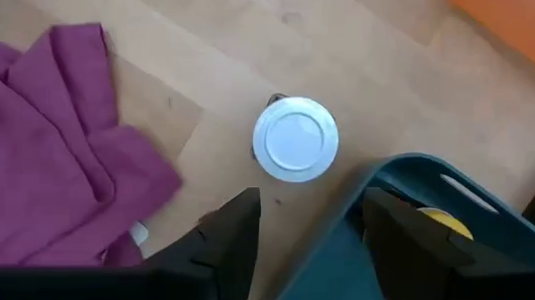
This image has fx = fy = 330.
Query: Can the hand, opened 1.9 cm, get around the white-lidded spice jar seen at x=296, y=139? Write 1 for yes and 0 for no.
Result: 0
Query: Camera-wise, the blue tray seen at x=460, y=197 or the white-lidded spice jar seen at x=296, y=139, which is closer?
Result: It looks like the white-lidded spice jar is nearer.
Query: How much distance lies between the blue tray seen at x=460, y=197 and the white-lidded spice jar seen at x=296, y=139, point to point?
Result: Looks like 16.8 cm.
